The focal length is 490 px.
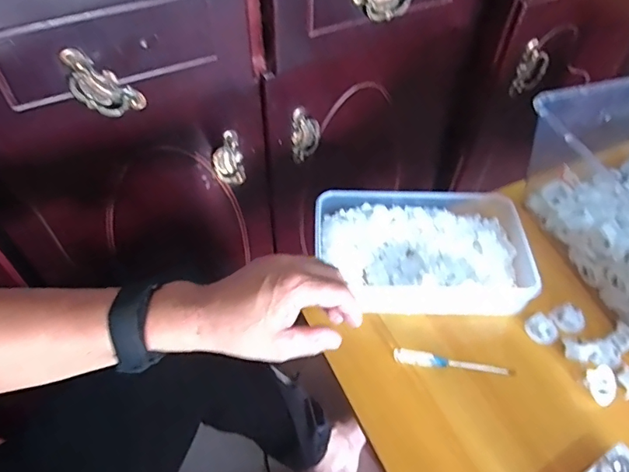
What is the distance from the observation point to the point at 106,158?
0.57 metres

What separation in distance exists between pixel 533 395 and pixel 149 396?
1.316ft

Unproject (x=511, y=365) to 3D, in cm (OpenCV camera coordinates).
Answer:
(20.4, 13.4, 50.4)

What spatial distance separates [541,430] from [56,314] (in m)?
0.44

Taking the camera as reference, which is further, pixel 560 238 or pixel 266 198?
pixel 266 198

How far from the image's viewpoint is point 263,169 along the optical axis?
0.69m

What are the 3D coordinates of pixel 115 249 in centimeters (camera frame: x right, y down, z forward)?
(-26.6, 1.8, 65.0)

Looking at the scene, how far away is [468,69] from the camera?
706mm

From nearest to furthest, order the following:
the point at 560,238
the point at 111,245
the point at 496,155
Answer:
1. the point at 560,238
2. the point at 111,245
3. the point at 496,155

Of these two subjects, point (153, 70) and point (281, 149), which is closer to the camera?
point (153, 70)

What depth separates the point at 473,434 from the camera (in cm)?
46.1

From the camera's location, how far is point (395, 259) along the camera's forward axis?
1.886 ft

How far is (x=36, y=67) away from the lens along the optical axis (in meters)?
0.45

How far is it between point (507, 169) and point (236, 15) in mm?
562

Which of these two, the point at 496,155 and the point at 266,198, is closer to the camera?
the point at 266,198

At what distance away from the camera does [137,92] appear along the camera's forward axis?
50.5 cm

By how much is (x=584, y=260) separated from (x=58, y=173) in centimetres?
60.2

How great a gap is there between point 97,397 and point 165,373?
71mm

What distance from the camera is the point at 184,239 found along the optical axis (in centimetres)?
68.8

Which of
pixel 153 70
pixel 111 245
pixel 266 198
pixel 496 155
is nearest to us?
pixel 153 70

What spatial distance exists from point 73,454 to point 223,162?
0.37 metres

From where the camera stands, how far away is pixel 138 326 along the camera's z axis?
14.37 inches

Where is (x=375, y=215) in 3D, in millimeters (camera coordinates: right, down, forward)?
(73, -25, 584)
